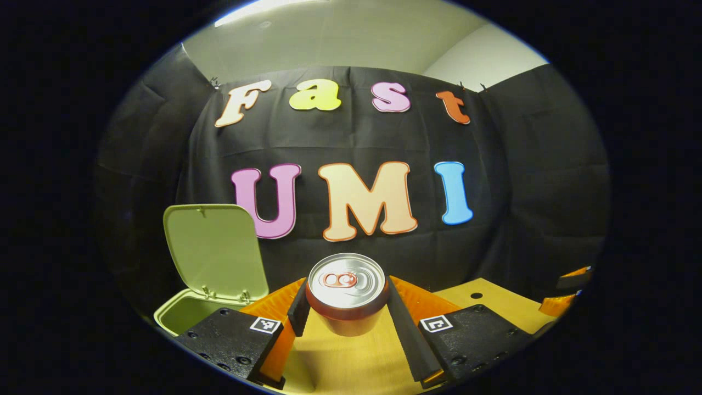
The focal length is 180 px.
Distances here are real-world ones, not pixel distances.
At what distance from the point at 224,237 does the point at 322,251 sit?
1.369ft

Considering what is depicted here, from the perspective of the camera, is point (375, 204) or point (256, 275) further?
point (375, 204)

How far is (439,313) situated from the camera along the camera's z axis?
0.226 feet

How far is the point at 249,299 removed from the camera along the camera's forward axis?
0.220 meters

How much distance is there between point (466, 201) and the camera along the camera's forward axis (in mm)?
611

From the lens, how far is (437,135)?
65.7cm

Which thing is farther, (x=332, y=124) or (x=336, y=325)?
(x=332, y=124)

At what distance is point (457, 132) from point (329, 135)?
1.945 ft

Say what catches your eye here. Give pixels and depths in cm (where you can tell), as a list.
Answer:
- pale green bin [183, 315]
- wooden table [351, 362]
- red pop can [346, 293]: 10.1 cm

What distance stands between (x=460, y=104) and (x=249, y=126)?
1054mm

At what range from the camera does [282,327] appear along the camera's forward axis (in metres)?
0.060

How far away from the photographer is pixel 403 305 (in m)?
0.087

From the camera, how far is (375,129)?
646 millimetres

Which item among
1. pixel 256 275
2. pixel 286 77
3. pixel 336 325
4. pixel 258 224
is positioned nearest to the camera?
pixel 336 325

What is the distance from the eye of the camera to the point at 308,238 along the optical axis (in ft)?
1.934

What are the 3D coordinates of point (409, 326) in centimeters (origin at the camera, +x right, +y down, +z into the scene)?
(3.1, 7.6, 6.4)

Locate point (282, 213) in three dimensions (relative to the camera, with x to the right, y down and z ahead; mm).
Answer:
(-239, 65, 581)

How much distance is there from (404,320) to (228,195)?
2.403 ft
